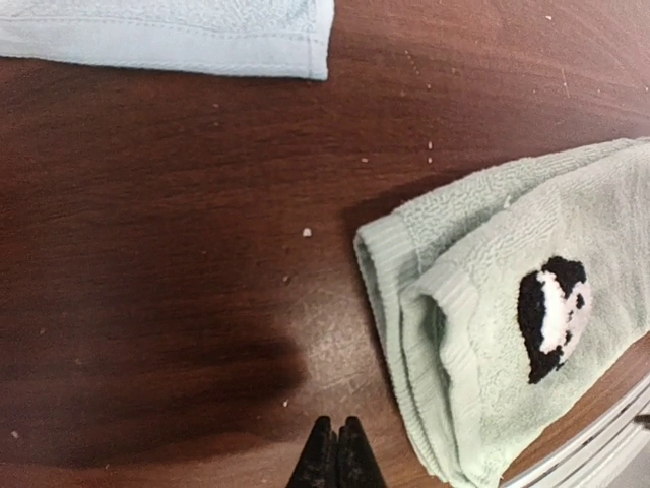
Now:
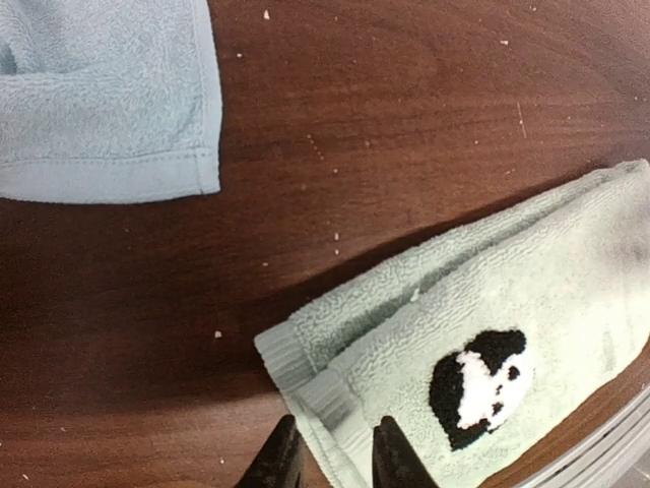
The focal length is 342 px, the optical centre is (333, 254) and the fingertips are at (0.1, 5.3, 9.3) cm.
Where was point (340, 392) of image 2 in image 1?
[462, 280]
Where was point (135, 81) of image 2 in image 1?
out of view
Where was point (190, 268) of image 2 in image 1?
[285, 154]
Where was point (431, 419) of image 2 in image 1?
[518, 339]
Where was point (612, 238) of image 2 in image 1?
[640, 196]
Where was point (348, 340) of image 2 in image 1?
[449, 240]
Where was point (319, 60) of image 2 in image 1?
out of view
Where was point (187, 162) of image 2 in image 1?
[300, 43]
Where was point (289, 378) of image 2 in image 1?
[396, 276]
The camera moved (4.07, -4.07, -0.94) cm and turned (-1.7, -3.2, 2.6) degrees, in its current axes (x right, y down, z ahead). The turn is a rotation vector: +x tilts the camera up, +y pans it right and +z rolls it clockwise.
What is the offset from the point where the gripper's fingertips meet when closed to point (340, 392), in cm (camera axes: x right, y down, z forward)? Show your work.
In image 1: (462, 280)
Lens distortion: small
With the camera's turn undone = (462, 280) rotated by (1.7, 3.2, -2.6) degrees = (485, 264)
Parallax in x = 485 − 340 = 145 px
Pixels from centre = 485 − 333 = 152 px
Depth = (focal length × move right − pixels from centre × move ahead) / parallax = (342 × 4.07 − 152 × (-0.94)) / 145 = (1391.94 − (-142.88)) / 145 = 1534.82 / 145 = 10.6 cm
Right of the camera ≈ 0.2 cm
Down from the camera ≈ 4.5 cm
Offset = (right, down, depth) − fingertips = (0.2, 4.5, 10.6) − (0.1, 5.3, 9.3) = (0.1, -0.8, 1.3) cm
Would the fingertips close on that exact spot? maybe
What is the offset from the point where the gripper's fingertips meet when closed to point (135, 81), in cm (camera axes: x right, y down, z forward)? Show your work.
In image 1: out of view, so can't triangulate
Depth ≈ 9.1 cm
Right of the camera ≈ -6.6 cm
Down from the camera ≈ -5.8 cm
Offset = (right, down, depth) − fingertips = (-6.6, -5.8, 9.1) − (0.1, 5.3, 9.3) = (-6.7, -11.1, -0.2) cm
Would the fingertips close on that exact spot? no
